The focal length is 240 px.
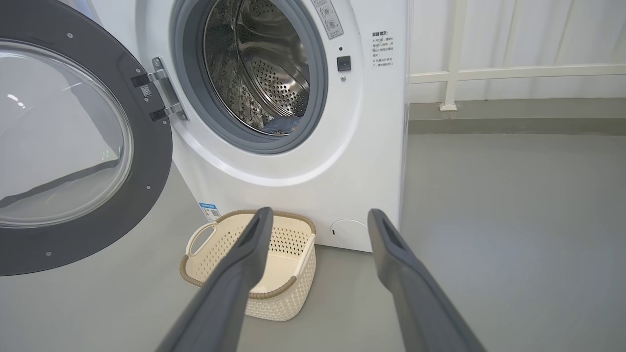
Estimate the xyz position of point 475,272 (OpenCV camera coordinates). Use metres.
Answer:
(0.343, 0.204, 0.497)

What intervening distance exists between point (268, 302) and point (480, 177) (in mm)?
742

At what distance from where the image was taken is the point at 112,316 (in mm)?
548

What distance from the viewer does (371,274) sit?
53.2 cm

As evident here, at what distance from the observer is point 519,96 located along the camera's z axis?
1.010 m

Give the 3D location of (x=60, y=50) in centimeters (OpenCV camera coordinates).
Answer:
(-38.7, -19.4, 33.8)

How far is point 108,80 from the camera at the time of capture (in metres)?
0.393

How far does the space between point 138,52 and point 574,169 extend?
1210mm

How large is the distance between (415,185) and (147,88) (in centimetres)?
75.5

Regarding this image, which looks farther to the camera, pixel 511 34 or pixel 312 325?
pixel 511 34

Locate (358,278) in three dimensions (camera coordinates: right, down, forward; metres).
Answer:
(0.100, 0.230, 0.530)

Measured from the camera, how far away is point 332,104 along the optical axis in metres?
0.409

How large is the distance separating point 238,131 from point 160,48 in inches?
8.39

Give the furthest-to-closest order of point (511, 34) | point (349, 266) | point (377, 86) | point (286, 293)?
point (511, 34)
point (349, 266)
point (286, 293)
point (377, 86)

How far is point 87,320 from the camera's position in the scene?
21.53 inches

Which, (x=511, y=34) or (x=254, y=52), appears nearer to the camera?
(x=254, y=52)

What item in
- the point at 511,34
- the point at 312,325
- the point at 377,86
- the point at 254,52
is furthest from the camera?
the point at 511,34

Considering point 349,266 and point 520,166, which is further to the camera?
point 520,166

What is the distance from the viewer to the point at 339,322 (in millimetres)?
458

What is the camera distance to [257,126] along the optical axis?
700mm

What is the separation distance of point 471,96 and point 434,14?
40.3 centimetres

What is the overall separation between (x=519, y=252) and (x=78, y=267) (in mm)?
1219

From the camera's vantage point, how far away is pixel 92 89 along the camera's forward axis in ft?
1.230
